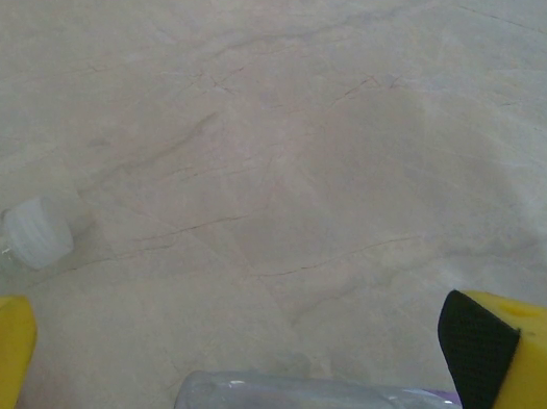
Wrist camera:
<question>left/right distance from the fingertips to the white bottle cap</question>
<answer>0.089 metres left</answer>
<question>Checking: how far is the white bottle cap from my camera right now?</question>
<answer>0.184 metres</answer>
